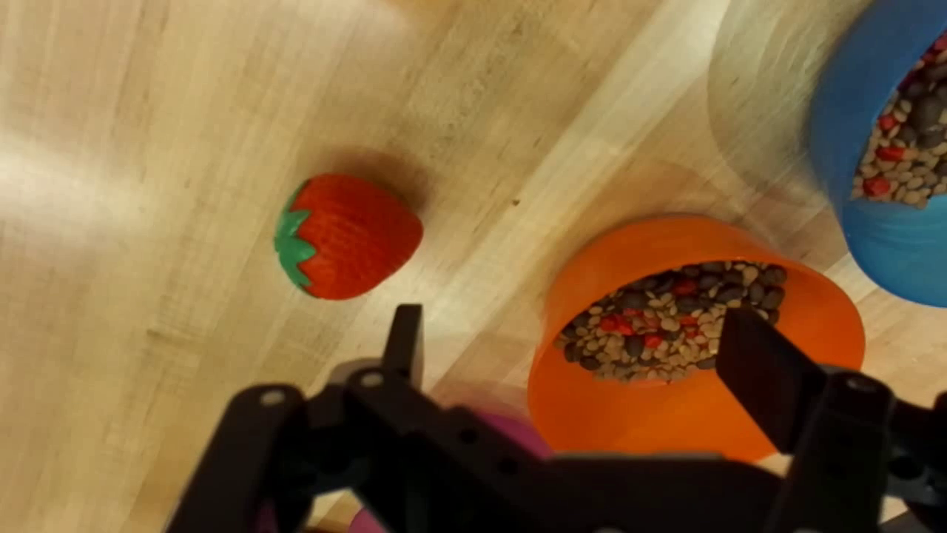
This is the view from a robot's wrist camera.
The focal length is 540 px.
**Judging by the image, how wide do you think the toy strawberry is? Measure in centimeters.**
4.1 centimetres

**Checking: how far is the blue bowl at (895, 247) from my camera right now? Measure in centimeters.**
19.3 centimetres

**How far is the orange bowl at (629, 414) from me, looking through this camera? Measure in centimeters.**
26.0 centimetres

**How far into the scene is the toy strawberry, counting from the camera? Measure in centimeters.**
17.8 centimetres

